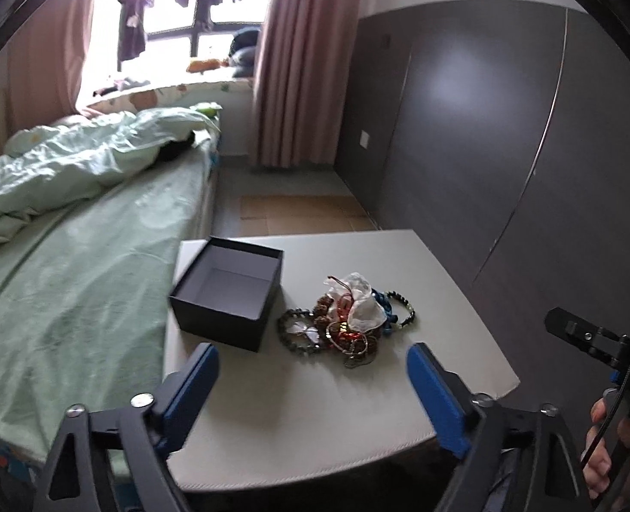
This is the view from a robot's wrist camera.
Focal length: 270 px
(1) Need to know the nearer one: the spot at 397,179 or the white table @ 309,403. Reply in plain English.
Solution: the white table @ 309,403
(2) Need to know the nearer one: the white cloth pouch @ 358,302 or the dark grey wardrobe @ 502,145. Reply in plain English.
Solution: the white cloth pouch
(3) Need to know the nearer one: the spot at 536,293 or the spot at 129,96. Reply in plain English.
Solution: the spot at 536,293
